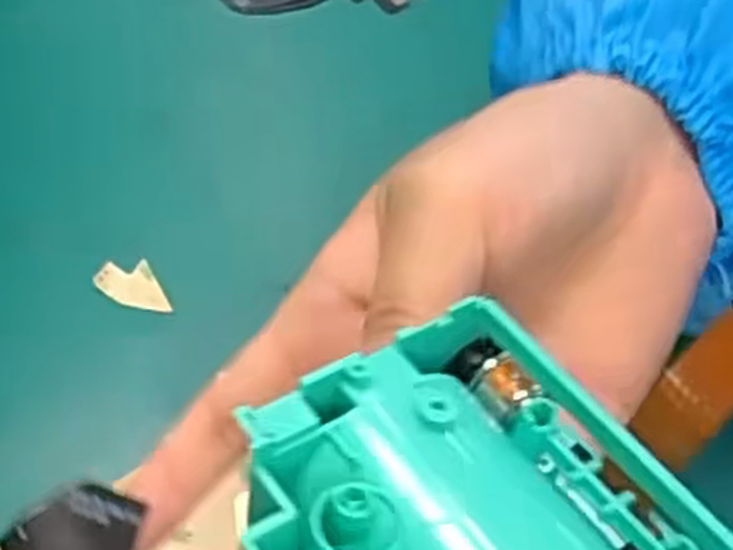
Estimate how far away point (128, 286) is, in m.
0.339
